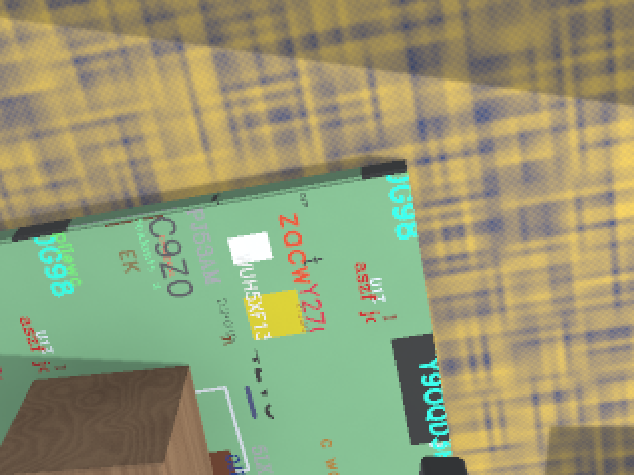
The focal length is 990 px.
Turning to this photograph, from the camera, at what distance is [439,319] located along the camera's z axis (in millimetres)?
347

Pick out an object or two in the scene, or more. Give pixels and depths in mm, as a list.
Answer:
- book [222, 302]: 336 mm

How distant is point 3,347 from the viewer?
0.346 m

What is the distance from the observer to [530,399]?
36.0cm

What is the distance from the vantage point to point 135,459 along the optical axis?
0.976 ft

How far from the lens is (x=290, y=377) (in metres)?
0.348

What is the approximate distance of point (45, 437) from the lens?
0.315 m

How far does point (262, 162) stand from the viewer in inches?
12.78

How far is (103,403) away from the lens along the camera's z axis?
0.330 m
